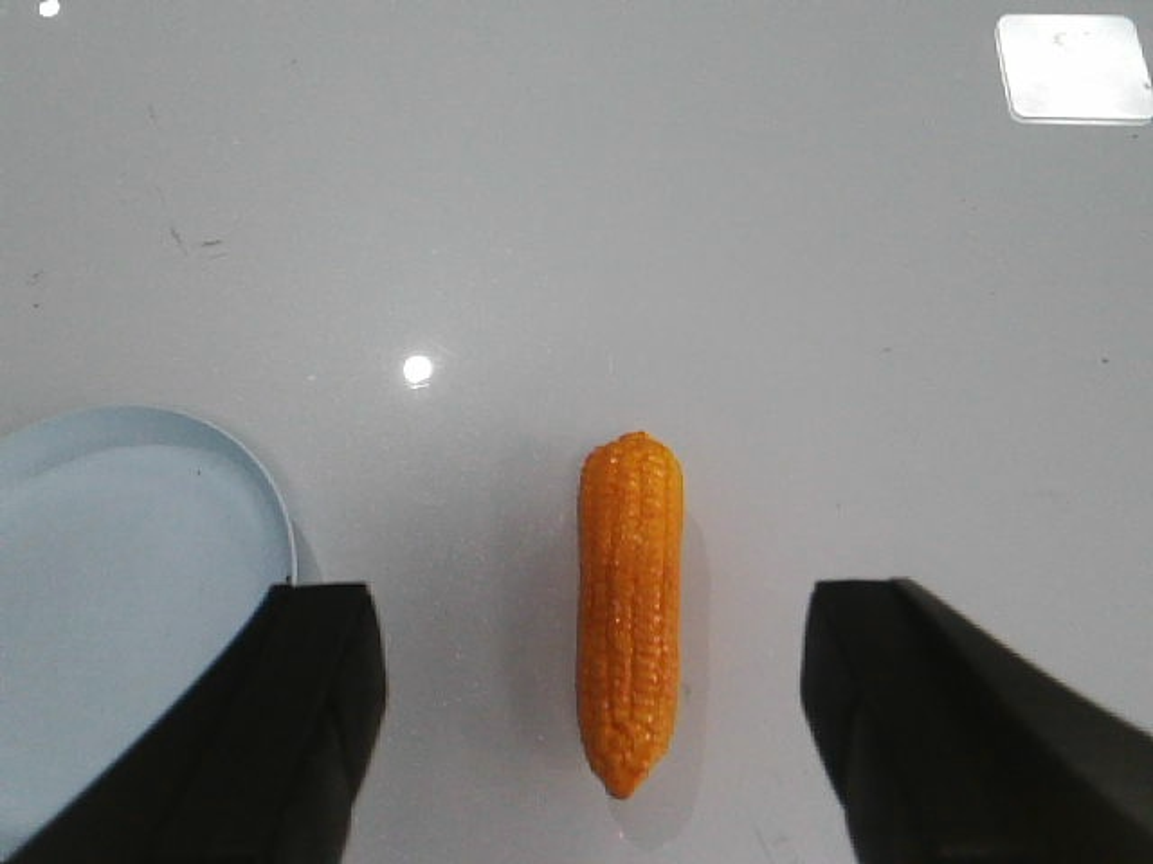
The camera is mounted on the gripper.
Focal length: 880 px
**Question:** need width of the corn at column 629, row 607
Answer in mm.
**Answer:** Probably around 38 mm.

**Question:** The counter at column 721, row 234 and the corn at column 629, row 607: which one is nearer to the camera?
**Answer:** That's the corn.

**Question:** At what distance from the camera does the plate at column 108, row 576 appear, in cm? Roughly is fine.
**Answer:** It's roughly 39 cm from the lens.

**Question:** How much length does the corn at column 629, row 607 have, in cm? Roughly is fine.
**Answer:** around 14 cm

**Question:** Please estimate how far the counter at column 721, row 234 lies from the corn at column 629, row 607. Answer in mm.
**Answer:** Around 215 mm, point to point.

